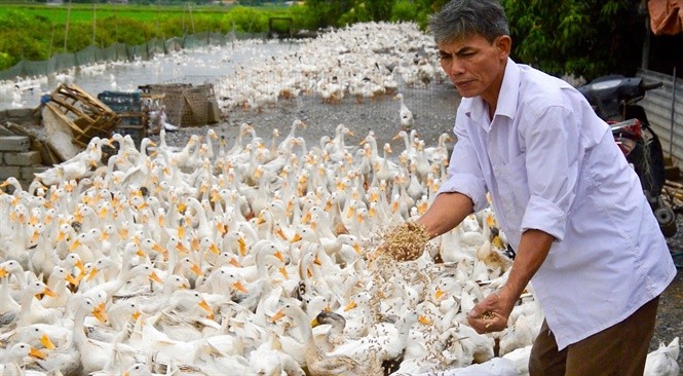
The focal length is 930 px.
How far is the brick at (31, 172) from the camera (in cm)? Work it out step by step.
Endpoints: (20, 171), (48, 168)
Real span ≈ 28.6 cm
Span in the image = √((48 − 20)² + (171 − 168)²) = 28 px
Depth = focal length × real span / span in the image = 930 × 28.6 / 28 = 949.9 cm
